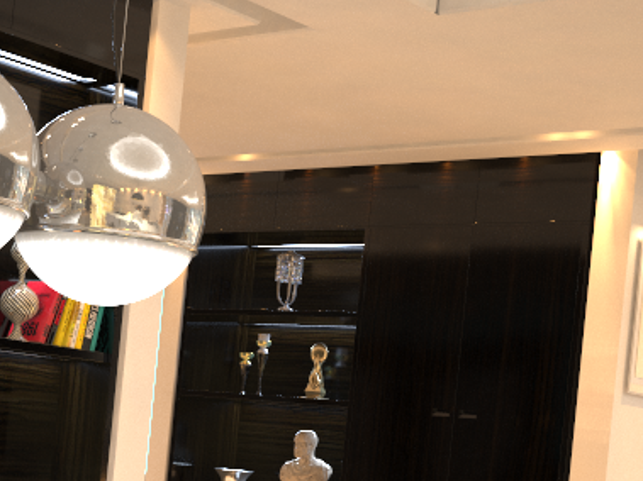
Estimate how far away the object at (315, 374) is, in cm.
833.5
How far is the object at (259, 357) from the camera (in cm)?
859.6
